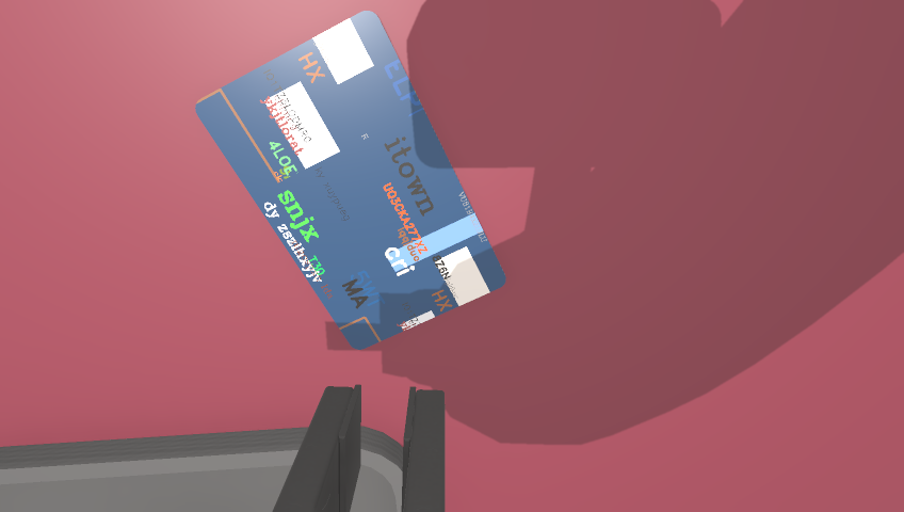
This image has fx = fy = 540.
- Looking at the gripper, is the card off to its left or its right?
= left
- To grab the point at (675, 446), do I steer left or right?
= right
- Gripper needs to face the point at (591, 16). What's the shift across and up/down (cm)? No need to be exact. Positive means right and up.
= [5, 9]
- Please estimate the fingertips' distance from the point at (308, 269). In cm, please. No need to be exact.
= 6
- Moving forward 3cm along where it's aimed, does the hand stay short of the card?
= yes
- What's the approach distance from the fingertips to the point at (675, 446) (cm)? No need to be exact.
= 7
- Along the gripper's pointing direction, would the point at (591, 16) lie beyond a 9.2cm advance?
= no
